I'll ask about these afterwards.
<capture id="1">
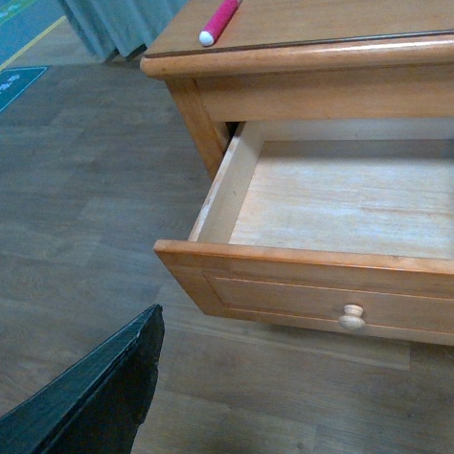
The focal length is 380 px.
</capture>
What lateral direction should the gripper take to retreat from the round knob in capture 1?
left
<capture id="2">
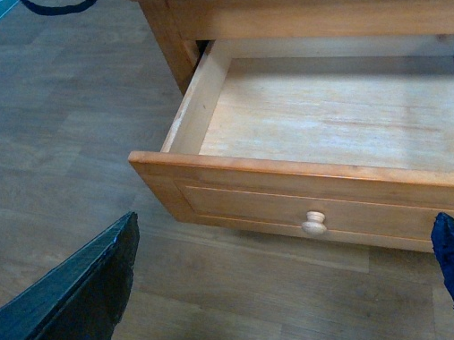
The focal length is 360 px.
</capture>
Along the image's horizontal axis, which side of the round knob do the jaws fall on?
left
